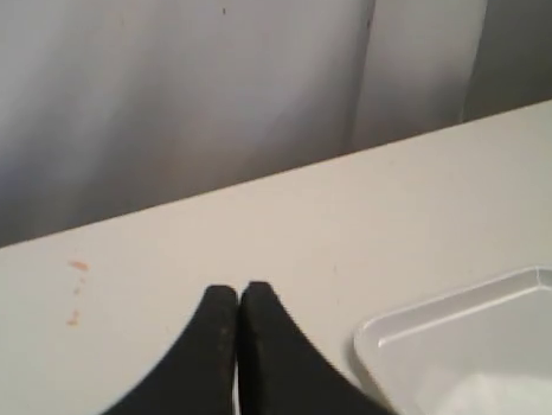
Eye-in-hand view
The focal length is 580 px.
(1) Give an estimate of the distance between the tray @ (390,333) and pixel (389,356).
Solution: around 2.0 centimeters
(2) Distance from camera to pixel (222,177) minus distance to pixel (372,352): what is it?
Solution: around 31.4 centimeters
(3) Is the tray @ (390,333) or pixel (467,199) the nearer one?
Solution: the tray @ (390,333)
